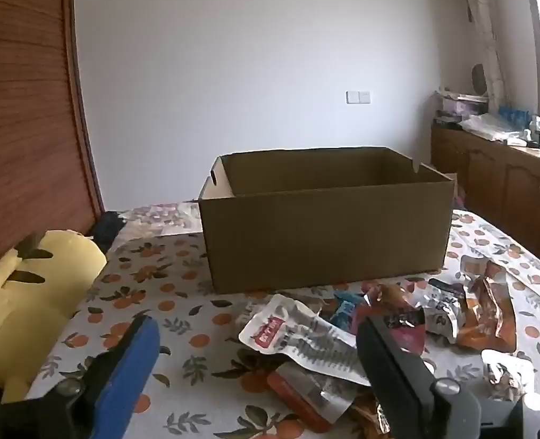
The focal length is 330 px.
In this image, which is closer: the open brown cardboard box at <326, 223> or pixel <103, 232>? Answer: Closer: the open brown cardboard box at <326, 223>
I'd like to know which is nearer the camera: the yellow plush toy at <23, 303> or the red label at <269, 332>. Answer: The nearer one is the red label.
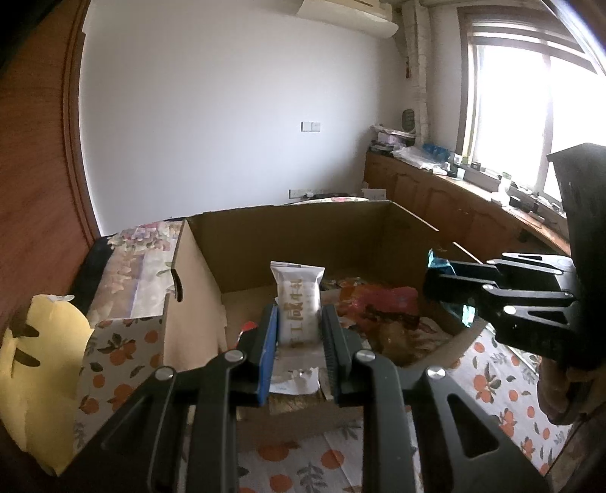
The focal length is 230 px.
In this image, which is closer: pixel <394, 122> or the white snack packet at <298, 303>? Answer: Closer: the white snack packet at <298, 303>
I'd like to know which is nearer the camera: pixel <347, 230> or the open cardboard box at <197, 288>. Answer: The nearer one is the open cardboard box at <197, 288>.
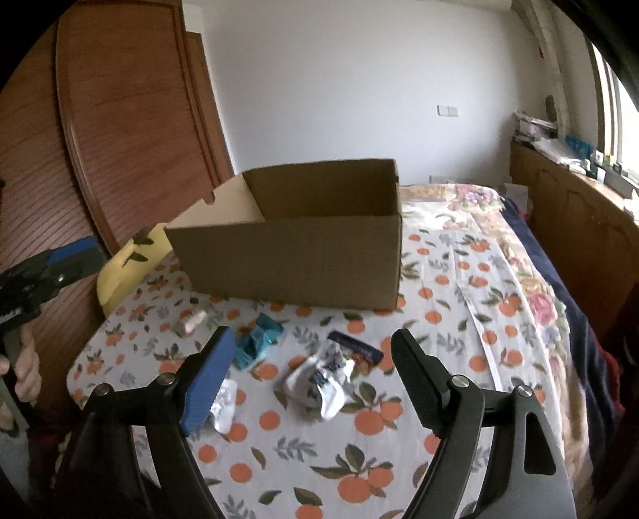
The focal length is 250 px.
In this image, which is closer: the flat dark blue packet at <355, 344> or the thin cloth at <398, 432>? Answer: Closer: the thin cloth
I'd like to know which is nearer the camera: the crinkled teal foil packet at <257, 340> or the wooden wardrobe at <120, 139>. Answer: The nearer one is the crinkled teal foil packet.
